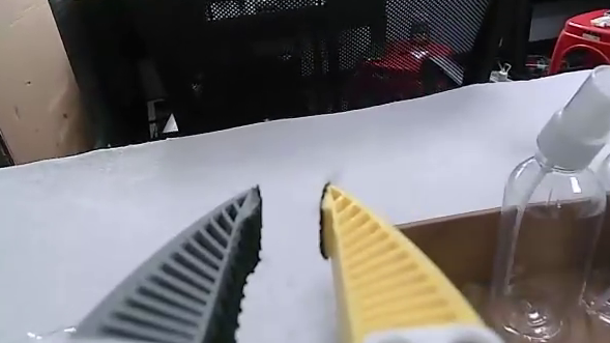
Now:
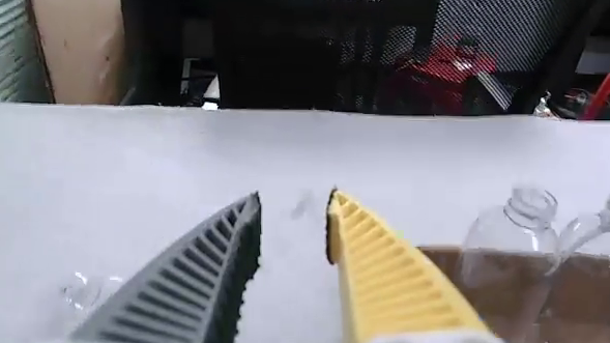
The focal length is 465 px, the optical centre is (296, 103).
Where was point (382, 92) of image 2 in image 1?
[345, 93]
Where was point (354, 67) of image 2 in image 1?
[312, 74]
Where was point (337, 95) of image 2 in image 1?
[301, 105]
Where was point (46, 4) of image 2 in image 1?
out of view
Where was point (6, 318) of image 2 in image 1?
out of view
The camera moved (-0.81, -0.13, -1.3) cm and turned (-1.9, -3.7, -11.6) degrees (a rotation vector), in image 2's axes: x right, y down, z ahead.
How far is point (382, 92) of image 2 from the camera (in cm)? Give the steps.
Match in image 1: (345, 93)
Lens distortion: small
Corrected for the turn = (345, 93) rotated by (1.9, 3.7, 11.6) degrees = (378, 91)
Shift in x = 378 - 382 = -4 px, too small to triangulate
Estimated depth ≈ 66.8 cm
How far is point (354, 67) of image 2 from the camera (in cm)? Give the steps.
Match in image 1: (312, 74)
Lens distortion: small
Corrected for the turn = (312, 74) rotated by (1.9, 3.7, 11.6) degrees = (349, 65)
Shift in x = 349 - 354 = -5 px, too small to triangulate
Estimated depth ≈ 65.7 cm
